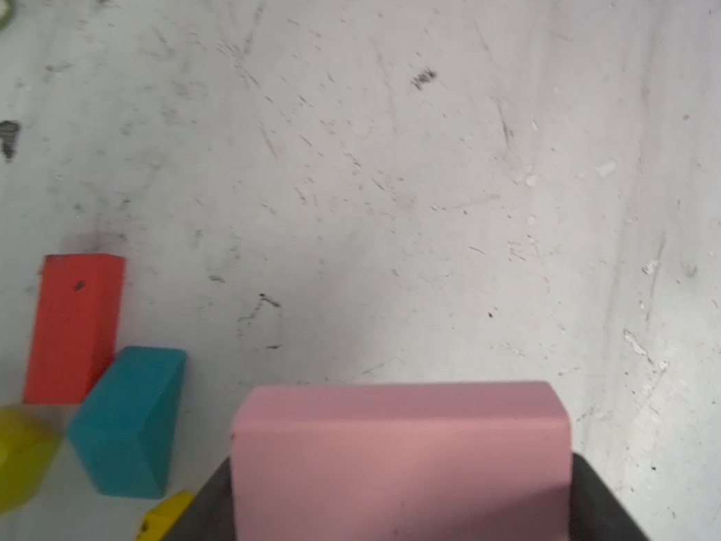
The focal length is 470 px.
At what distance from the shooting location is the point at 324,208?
0.226 meters

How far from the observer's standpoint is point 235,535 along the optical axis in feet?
0.302

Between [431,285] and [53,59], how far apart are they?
22.6 cm

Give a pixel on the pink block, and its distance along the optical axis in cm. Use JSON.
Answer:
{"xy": [402, 499], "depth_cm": 8.4}

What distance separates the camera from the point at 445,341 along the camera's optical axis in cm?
21.2

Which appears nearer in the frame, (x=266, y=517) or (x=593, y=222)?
(x=266, y=517)

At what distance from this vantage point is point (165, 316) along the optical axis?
23.0cm

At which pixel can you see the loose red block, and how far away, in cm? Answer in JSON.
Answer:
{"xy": [73, 325], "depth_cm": 21.9}

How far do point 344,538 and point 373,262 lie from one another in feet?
0.464

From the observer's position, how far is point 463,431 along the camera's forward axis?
0.082 metres

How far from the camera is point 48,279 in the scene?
0.734 ft

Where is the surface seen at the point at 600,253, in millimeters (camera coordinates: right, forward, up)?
(111, 206, 8)

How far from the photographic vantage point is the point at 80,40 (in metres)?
0.253

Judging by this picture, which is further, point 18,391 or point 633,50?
point 18,391

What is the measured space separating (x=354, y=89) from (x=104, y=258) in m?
0.136

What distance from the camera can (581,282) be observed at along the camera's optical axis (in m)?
0.206

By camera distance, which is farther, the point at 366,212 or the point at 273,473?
the point at 366,212

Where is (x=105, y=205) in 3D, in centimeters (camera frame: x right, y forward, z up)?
(-12.3, 24.1, 3.1)

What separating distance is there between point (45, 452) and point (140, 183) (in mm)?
116
